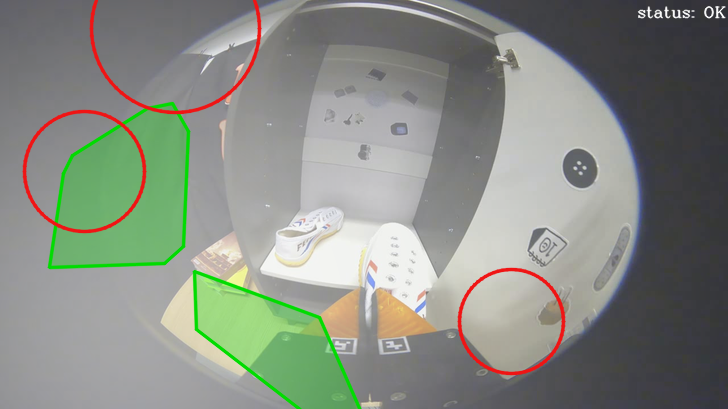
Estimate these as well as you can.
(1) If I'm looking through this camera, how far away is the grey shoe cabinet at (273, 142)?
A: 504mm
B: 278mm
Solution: B
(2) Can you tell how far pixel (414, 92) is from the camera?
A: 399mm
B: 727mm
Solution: A
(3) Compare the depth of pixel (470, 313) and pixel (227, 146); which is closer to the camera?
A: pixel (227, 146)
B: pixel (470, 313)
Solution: A
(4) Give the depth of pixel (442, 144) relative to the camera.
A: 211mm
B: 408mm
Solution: B
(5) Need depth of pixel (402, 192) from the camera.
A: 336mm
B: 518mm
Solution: B
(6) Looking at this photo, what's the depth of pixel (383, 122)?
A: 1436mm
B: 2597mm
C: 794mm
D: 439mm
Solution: D
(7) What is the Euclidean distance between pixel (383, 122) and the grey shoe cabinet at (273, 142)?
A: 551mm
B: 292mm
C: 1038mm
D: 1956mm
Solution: B
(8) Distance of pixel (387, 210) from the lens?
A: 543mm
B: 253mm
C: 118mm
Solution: A
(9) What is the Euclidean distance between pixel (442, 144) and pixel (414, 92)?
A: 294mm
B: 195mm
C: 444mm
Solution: B
